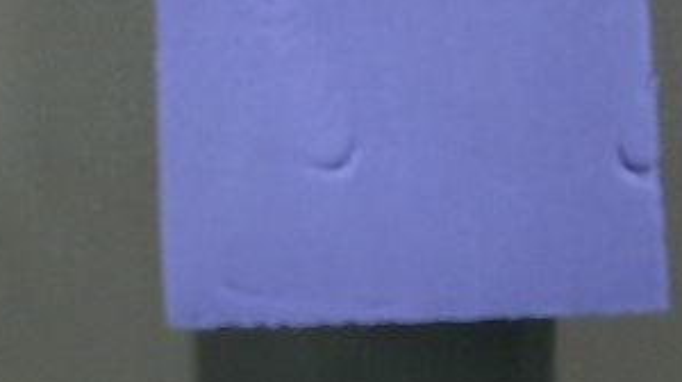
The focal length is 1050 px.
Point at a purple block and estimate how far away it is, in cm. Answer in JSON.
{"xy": [408, 87], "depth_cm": 12.8}
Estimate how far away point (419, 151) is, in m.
0.13
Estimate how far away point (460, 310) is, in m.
0.13
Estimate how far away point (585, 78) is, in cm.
12.8
